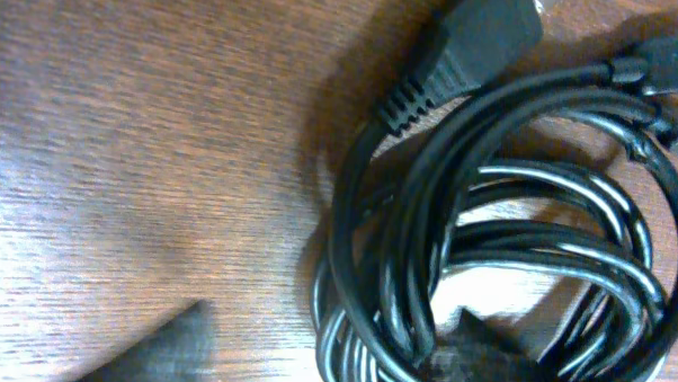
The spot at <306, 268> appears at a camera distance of 11.7 cm.
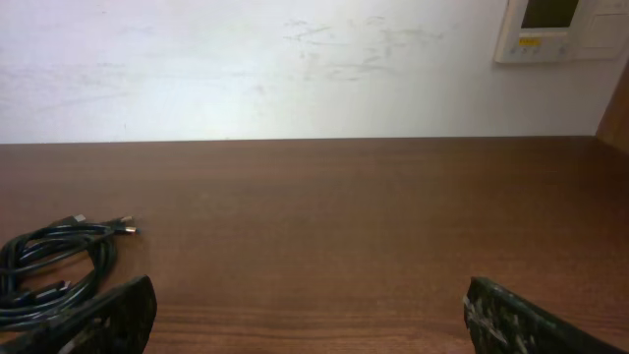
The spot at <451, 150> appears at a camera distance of 57.3 cm.
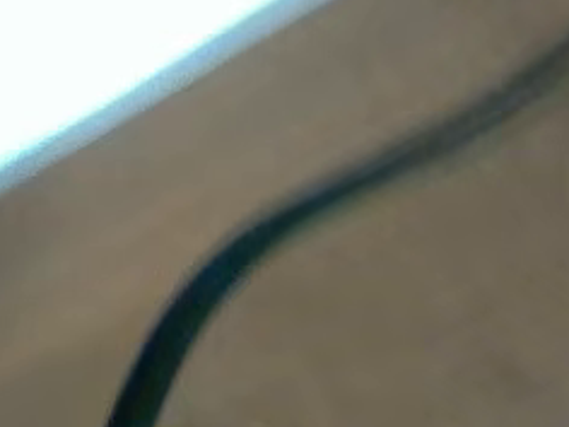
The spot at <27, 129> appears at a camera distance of 51.8 cm.
